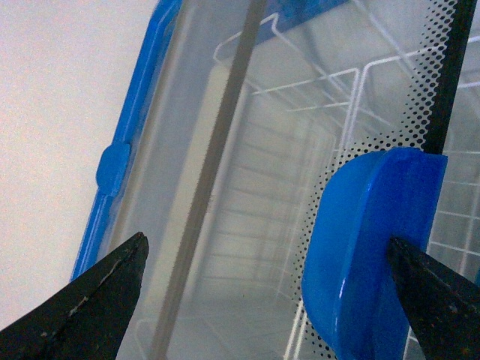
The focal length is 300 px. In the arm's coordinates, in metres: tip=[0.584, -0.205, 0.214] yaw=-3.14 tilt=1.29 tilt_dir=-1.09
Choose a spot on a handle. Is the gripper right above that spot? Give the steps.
Handle: at (375, 247)
Spot straight below the gripper: (299, 254)
Gap right in the image ~ 0.024 m
Gap up in the image ~ -0.002 m
Image right, in the arm's axes = (cos(yaw), sin(yaw)) = (cos(-3.14), sin(-3.14)) = (-1.000, -0.002)
Image up, in the arm's axes = (-sin(yaw), cos(yaw)) = (0.002, -1.000)
Move = gap right * image right + gap up * image up = 0.024 * (-1.000, -0.002) + (-0.002) * (0.002, -1.000) = (-0.024, 0.002) m
Goal = tip + move = (0.584, -0.205) + (-0.024, 0.002) = (0.560, -0.203) m
Length of the move = sqrt((-0.024)**2 + 0.002**2) = 0.024 m
Lined up (within 0.02 m)? 0.024 >= 0.02, so no
